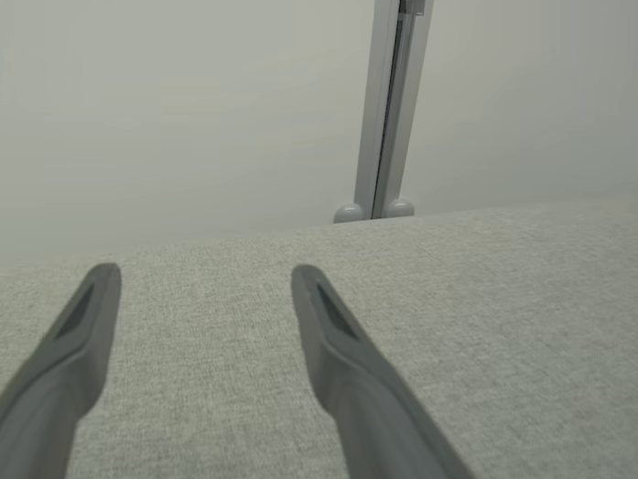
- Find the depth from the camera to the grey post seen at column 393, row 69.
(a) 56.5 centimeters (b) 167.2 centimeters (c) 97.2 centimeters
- a
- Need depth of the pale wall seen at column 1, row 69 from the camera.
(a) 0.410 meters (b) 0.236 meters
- a
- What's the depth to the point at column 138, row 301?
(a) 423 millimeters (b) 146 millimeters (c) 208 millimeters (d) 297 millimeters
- c
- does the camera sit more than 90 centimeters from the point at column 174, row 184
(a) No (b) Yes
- a
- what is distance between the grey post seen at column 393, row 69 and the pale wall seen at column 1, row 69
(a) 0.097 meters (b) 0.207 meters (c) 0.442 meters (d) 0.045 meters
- c
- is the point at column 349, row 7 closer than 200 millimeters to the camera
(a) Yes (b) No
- b
